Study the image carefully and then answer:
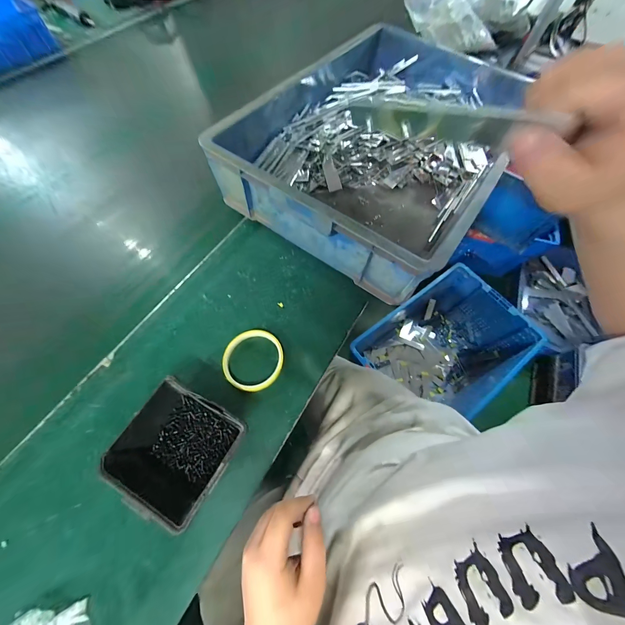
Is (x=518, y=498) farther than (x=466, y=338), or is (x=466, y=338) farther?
(x=466, y=338)

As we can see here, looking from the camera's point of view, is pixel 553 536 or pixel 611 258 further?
pixel 611 258

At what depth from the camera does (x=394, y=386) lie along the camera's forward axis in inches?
21.77

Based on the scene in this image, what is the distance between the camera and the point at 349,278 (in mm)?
456

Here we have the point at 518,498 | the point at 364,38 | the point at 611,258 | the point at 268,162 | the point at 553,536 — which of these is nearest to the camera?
the point at 553,536

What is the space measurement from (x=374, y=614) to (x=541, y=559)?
5.76 inches

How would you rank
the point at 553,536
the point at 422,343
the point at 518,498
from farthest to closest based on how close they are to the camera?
the point at 422,343 > the point at 518,498 > the point at 553,536

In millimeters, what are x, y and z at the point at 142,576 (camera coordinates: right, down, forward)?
(-190, 295, 297)

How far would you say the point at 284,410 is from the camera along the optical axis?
38.0 centimetres

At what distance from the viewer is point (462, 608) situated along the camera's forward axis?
174 millimetres

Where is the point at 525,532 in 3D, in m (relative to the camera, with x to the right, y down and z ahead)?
(0.140, 0.145, 0.174)

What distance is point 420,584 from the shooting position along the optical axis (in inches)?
7.89

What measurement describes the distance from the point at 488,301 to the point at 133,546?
3.894 ft

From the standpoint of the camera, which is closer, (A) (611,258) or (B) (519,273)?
(A) (611,258)

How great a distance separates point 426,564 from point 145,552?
0.308 metres

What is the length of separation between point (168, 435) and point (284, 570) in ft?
0.671

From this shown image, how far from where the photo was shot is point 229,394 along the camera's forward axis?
387mm

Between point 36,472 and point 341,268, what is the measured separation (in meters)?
0.493

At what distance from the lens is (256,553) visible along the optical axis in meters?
0.247

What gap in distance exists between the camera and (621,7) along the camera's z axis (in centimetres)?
86.4

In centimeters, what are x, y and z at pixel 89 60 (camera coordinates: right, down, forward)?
(-70.2, -79.6, 83.6)

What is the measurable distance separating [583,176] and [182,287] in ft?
1.572

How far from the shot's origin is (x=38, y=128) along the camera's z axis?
83.3 cm
